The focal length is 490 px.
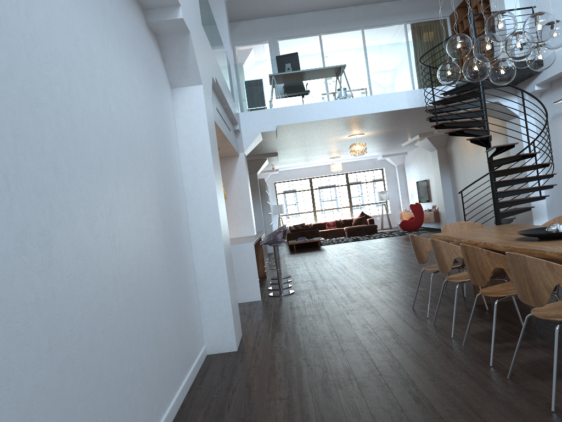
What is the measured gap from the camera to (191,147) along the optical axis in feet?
15.1

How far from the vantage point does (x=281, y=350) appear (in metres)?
4.42

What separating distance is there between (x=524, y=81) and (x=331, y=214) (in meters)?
12.0

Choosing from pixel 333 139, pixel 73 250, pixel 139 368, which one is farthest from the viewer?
pixel 333 139

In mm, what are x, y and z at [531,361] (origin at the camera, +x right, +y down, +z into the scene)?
(1727, 1039, 3355)

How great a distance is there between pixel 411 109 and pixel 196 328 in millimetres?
7315

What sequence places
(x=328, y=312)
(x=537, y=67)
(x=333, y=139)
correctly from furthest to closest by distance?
1. (x=333, y=139)
2. (x=328, y=312)
3. (x=537, y=67)

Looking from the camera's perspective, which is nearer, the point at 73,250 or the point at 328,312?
the point at 73,250

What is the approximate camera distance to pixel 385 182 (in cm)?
2071

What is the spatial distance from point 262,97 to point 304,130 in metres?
1.44

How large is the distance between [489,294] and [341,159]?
1544 cm

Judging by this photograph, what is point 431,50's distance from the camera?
31.4 feet

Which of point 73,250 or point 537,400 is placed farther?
point 537,400

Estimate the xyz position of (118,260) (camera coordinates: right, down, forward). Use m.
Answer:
(-0.86, 0.26, 2.56)

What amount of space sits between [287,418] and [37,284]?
183 centimetres

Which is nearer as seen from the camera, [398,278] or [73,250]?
[73,250]

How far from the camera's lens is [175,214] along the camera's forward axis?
4104 mm

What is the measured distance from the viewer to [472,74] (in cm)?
435

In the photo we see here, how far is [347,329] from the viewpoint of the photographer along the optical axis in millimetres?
4845

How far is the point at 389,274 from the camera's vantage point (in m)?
8.03

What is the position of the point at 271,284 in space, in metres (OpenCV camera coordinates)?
(-0.16, 1.30, 8.60)

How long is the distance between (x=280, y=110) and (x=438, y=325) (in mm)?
6257

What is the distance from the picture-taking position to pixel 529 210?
989cm
